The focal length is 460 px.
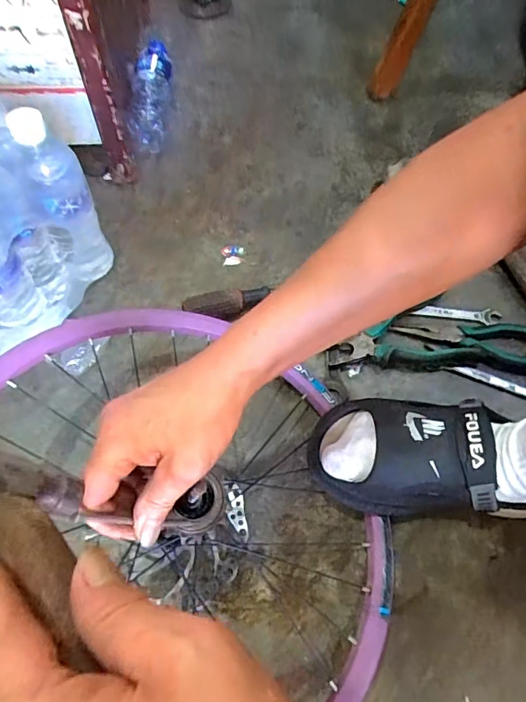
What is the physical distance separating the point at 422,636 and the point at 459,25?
3.256 feet

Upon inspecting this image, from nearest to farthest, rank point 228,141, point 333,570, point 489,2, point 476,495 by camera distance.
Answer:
1. point 476,495
2. point 333,570
3. point 228,141
4. point 489,2

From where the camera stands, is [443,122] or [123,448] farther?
[443,122]

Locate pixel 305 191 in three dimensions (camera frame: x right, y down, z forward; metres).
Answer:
(0.064, -0.241, 0.697)

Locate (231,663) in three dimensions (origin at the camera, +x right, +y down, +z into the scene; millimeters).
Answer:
(-9, 91, 134)

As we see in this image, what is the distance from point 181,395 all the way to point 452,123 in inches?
28.95

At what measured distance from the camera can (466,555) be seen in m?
0.470

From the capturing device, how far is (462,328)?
585mm

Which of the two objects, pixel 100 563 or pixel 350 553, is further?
pixel 350 553

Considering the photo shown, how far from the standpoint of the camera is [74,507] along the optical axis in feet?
0.891

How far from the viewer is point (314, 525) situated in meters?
0.481

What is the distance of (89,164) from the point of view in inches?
27.15

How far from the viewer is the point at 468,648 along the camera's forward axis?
432 mm

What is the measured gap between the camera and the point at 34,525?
20.7 centimetres

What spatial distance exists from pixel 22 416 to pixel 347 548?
387mm

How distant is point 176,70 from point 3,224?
468 millimetres

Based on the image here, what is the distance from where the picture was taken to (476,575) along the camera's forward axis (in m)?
0.462

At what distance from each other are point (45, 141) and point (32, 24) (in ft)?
0.696

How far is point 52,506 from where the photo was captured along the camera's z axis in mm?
264

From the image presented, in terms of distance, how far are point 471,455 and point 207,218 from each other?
459 mm

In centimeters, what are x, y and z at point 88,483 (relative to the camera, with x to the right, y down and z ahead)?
(-10.6, 8.1, 28.1)

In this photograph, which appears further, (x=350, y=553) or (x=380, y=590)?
(x=350, y=553)

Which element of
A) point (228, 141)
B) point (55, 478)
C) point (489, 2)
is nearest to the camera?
point (55, 478)
